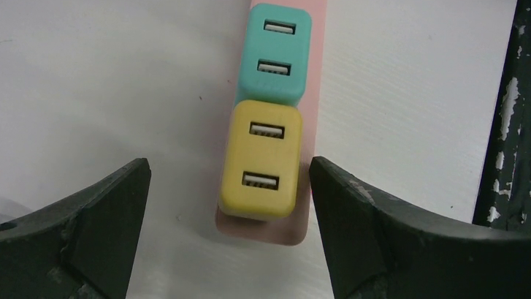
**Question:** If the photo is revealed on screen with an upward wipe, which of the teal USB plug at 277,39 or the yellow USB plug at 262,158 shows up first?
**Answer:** the yellow USB plug

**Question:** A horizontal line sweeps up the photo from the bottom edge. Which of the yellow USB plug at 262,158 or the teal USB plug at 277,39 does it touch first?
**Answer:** the yellow USB plug

